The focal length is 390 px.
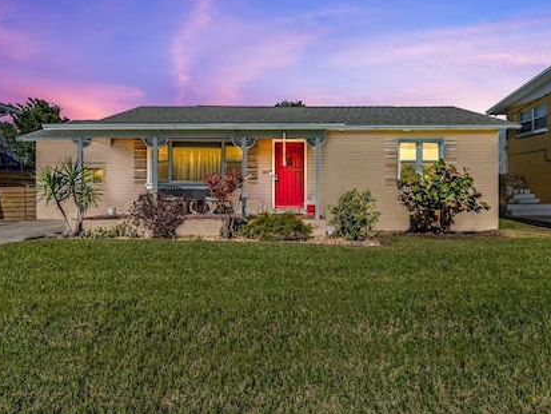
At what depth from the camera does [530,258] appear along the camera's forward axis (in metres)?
7.10

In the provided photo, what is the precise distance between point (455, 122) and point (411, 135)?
1.33 m

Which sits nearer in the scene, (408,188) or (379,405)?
(379,405)

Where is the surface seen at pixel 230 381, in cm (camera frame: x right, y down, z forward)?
(-35, 135, 313)

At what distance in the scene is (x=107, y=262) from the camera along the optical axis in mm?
6843

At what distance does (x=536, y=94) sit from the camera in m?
15.7

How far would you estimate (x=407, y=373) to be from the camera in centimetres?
321

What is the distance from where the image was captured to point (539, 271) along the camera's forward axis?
19.9 feet

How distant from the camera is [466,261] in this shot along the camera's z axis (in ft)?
22.6

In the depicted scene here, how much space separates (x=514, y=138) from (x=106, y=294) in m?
18.5

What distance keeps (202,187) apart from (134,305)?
8.41 m

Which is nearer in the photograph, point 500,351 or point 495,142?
point 500,351

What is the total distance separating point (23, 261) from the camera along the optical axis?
701 centimetres

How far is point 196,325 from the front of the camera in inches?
161

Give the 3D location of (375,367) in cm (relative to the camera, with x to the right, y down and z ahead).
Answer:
(83, 132, 329)

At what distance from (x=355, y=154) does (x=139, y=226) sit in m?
6.70

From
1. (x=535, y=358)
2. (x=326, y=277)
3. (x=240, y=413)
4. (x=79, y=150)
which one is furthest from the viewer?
(x=79, y=150)

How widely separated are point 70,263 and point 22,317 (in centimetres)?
254

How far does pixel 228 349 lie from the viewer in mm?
3633

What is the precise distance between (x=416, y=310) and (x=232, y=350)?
2.12 m

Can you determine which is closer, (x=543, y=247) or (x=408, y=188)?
(x=543, y=247)

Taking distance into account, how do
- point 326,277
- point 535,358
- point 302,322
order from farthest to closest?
point 326,277 > point 302,322 > point 535,358

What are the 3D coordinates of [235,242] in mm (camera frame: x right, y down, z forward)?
(-915, 804, 9168)
